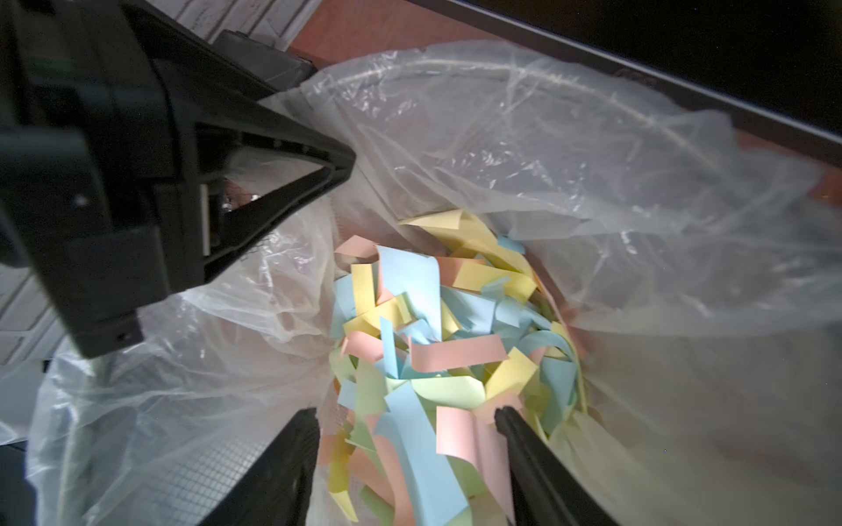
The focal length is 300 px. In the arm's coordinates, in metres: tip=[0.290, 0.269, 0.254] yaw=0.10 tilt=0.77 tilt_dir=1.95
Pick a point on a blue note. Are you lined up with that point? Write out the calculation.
Blue note: at (408, 421)
Where the gripper would land if lowered straight down: (447, 388)
Gap right in the image: about -0.023 m
Gap up in the image: about -0.017 m
Image right, in the arm's axes = (cos(yaw), sin(yaw)) = (cos(0.10), sin(0.10)) = (0.995, 0.100)
Image up, in the arm's axes = (-sin(yaw), cos(yaw)) = (-0.100, 0.995)
Move = gap right * image right + gap up * image up = -0.023 * (0.995, 0.100) + (-0.017) * (-0.100, 0.995) = (-0.021, -0.019) m
Target = tip + move = (0.290, 0.269) + (-0.021, -0.019) = (0.269, 0.250) m
Length of the move = sqrt((-0.021)^2 + (-0.019)^2) = 0.028 m
Lined up (within 0.02 m)? 0.028 >= 0.02, so no
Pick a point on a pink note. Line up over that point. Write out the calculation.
Pink note: at (457, 353)
Where the gripper would land if lowered straight down: (447, 388)
Gap right in the image: about 0.007 m
Gap up in the image: about 0.019 m
Image right, in the arm's axes = (cos(yaw), sin(yaw)) = (cos(0.10), sin(0.10)) = (0.995, 0.100)
Image up, in the arm's axes = (-sin(yaw), cos(yaw)) = (-0.100, 0.995)
Move = gap right * image right + gap up * image up = 0.007 * (0.995, 0.100) + 0.019 * (-0.100, 0.995) = (0.005, 0.020) m
Target = tip + move = (0.290, 0.269) + (0.005, 0.020) = (0.295, 0.289) m
Length of the move = sqrt(0.005^2 + 0.020^2) = 0.021 m
Lined up before moving (within 0.02 m)? 0.021 >= 0.02, so no
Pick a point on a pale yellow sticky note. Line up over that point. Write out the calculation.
Pale yellow sticky note: at (513, 375)
Where the gripper would land if lowered straight down: (447, 388)
Gap right in the image: about 0.040 m
Gap up in the image: about 0.008 m
Image right, in the arm's axes = (cos(yaw), sin(yaw)) = (cos(0.10), sin(0.10)) = (0.995, 0.100)
Image up, in the arm's axes = (-sin(yaw), cos(yaw)) = (-0.100, 0.995)
Move = gap right * image right + gap up * image up = 0.040 * (0.995, 0.100) + 0.008 * (-0.100, 0.995) = (0.039, 0.012) m
Target = tip + move = (0.290, 0.269) + (0.039, 0.012) = (0.329, 0.281) m
Length of the move = sqrt(0.039^2 + 0.012^2) = 0.041 m
Lined up before moving (within 0.02 m)? 0.041 >= 0.02, so no
